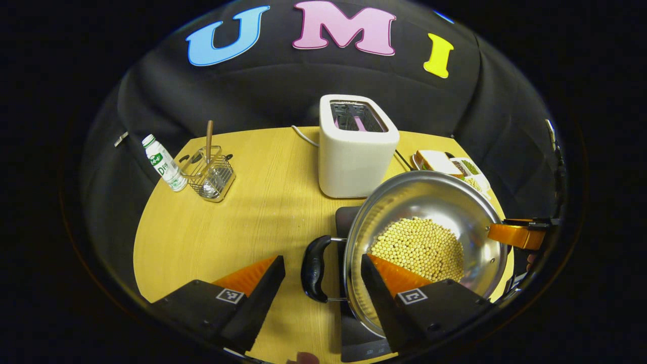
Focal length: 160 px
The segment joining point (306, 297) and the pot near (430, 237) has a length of 224 mm.
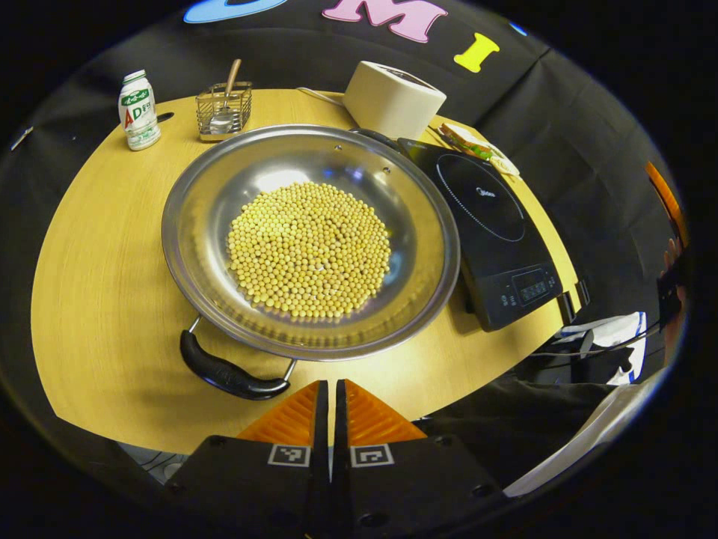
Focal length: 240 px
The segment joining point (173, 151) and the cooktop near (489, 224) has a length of 518 mm.
